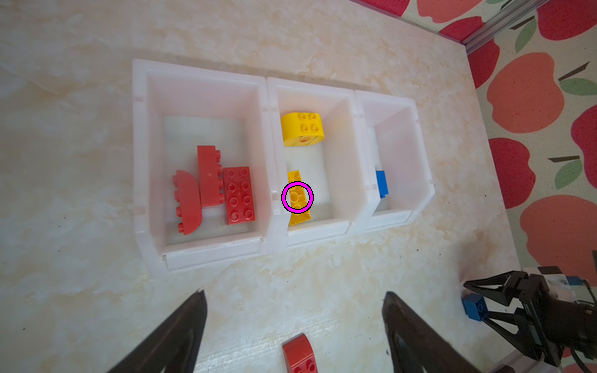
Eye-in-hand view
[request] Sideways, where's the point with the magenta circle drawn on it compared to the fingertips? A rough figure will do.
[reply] 7 millimeters right
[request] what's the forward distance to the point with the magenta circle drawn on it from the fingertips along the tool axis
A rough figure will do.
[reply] Approx. 180 millimeters
